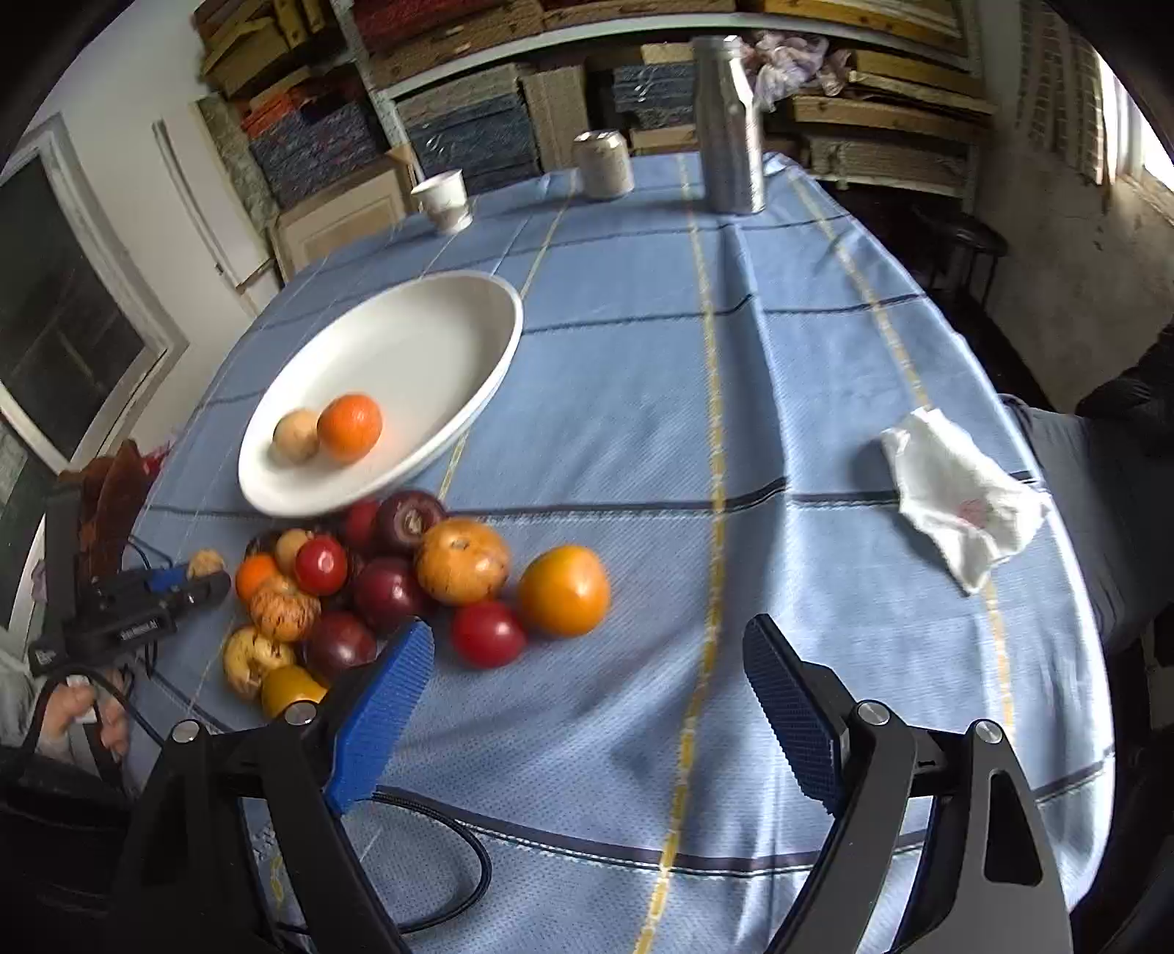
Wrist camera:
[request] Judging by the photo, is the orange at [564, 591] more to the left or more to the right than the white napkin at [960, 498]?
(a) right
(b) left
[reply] (b) left
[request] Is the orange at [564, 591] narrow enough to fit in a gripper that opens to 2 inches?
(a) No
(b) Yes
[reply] (b) Yes
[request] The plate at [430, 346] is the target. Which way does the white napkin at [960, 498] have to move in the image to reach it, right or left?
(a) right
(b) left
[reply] (b) left
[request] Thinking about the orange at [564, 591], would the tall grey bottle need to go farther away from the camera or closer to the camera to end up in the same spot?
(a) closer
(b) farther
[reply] (a) closer
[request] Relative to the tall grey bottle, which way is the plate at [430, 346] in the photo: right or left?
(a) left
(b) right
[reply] (a) left
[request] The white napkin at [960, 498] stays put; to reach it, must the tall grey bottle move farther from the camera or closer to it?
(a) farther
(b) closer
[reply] (b) closer
